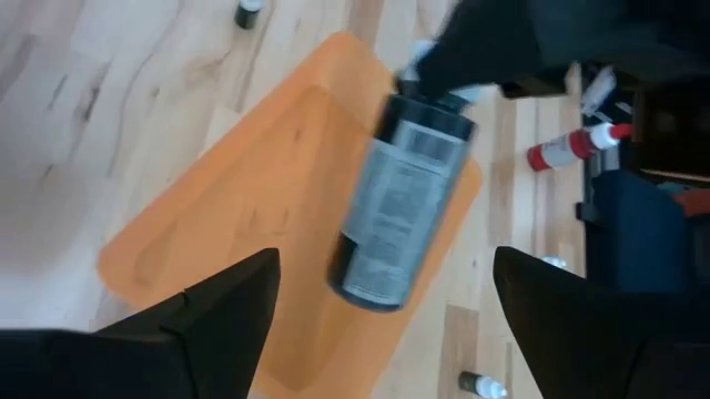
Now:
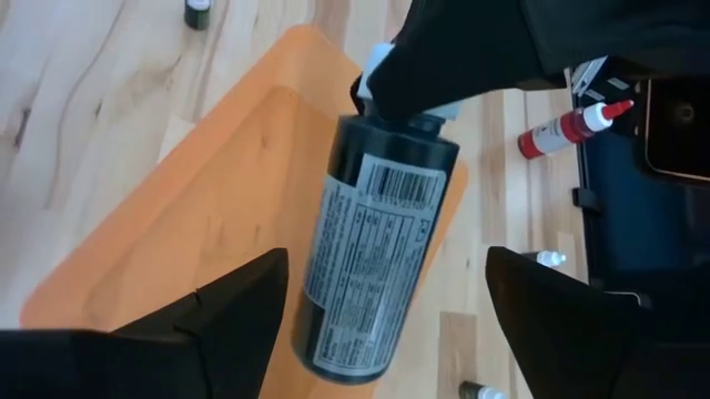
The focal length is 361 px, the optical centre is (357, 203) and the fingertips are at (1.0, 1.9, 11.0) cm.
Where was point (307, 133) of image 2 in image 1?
[337, 130]
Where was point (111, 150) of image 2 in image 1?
[164, 130]
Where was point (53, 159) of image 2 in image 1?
[115, 133]
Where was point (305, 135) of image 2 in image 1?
[334, 132]
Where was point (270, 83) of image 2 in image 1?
[308, 82]
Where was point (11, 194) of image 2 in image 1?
[78, 161]
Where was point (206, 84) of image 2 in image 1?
[250, 78]
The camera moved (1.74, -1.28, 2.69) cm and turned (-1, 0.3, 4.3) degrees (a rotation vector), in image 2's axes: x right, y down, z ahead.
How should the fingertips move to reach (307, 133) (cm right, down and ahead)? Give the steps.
Same point in image 1: (337, 130)
Lens distortion: small
With the camera's turn undone = (337, 130) rotated by (1, -0.3, -4.3) degrees = (329, 125)
Parallax in x = 329 − 307 = 22 px
Pixels from centre = 329 − 357 = -28 px
Depth = (focal length × move right − pixels from centre × move ahead) / parallax = (361 × 1.74 − (-28) × 2.69) / 22 = (628.14 − (-75.32)) / 22 = 703.46 / 22 = 32.0 cm
Right of the camera = (x − centre x) × depth / focal length = (307 − 357) × 32.0 / 361 = -4.4 cm
Down from the camera = (y − centre y) × depth / focal length = (133 − 203) × 32.0 / 361 = -6.2 cm
From the fingertips = (right, down, depth) − fingertips = (-4.4, -6.2, 32.0) − (1.0, 1.9, 11.0) = (-5.4, -8.1, 21.0) cm
Between the fingers? no
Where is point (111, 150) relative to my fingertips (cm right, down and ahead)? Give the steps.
Same point in image 1: (164, 130)
Lens distortion: small
With the camera's turn undone = (164, 130) rotated by (1, -0.3, -4.3) degrees = (156, 138)
Parallax in x = 156 − 111 = 45 px
Pixels from centre = 156 − 357 = -201 px
Depth = (focal length × move right − pixels from centre × move ahead) / parallax = (361 × 1.74 − (-201) × 2.69) / 45 = (628.14 − (-540.69)) / 45 = 1168.83 / 45 = 26.0 cm
Right of the camera ≈ -18.0 cm
Down from the camera ≈ -3.9 cm
From the fingertips = (right, down, depth) − fingertips = (-18.0, -3.9, 26.0) − (1.0, 1.9, 11.0) = (-19.0, -5.8, 15.0) cm
Between the fingers? no
